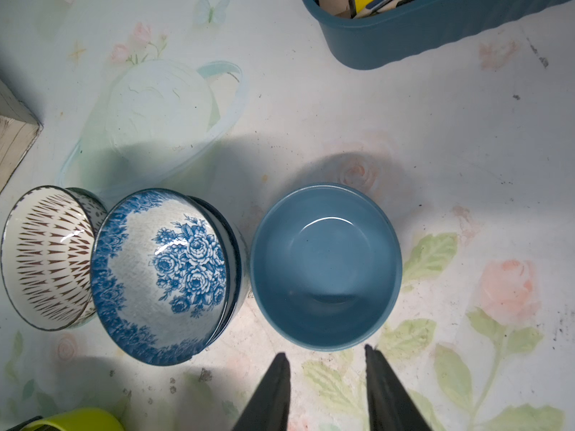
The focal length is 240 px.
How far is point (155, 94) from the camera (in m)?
0.283
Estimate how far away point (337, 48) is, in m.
0.204
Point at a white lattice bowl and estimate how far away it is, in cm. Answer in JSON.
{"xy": [49, 257], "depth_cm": 23.5}
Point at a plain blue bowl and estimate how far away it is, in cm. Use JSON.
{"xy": [327, 267], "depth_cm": 21.5}
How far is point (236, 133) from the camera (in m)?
0.254
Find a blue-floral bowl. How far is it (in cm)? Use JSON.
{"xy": [164, 274], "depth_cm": 21.5}
